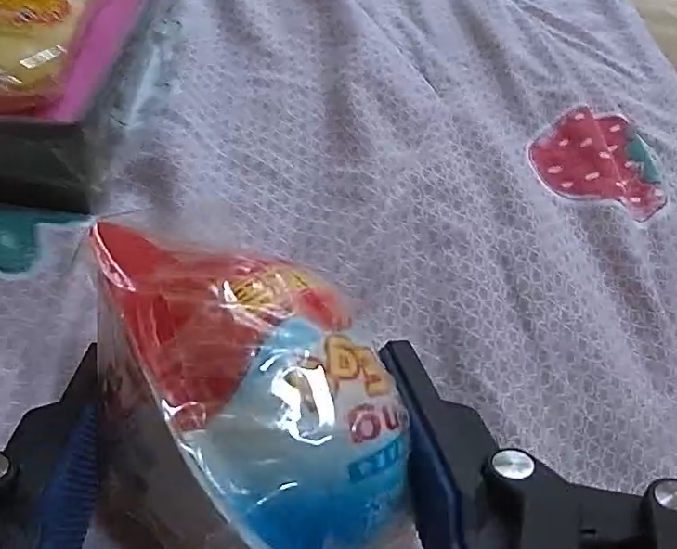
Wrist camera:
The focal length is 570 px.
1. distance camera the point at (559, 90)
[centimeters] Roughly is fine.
23 cm
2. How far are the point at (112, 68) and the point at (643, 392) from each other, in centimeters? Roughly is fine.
18 cm
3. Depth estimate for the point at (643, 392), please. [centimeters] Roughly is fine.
15 cm
